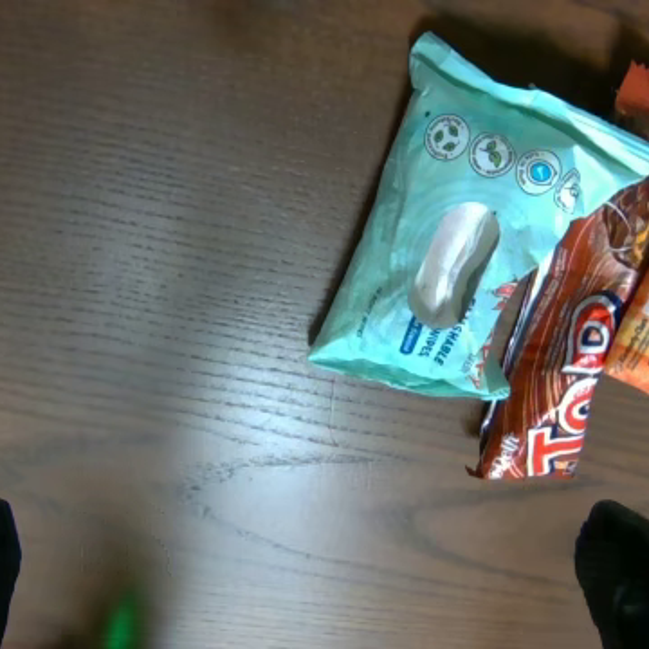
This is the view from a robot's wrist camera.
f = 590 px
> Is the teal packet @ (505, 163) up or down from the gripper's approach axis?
up
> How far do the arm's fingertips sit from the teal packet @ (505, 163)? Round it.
14 centimetres
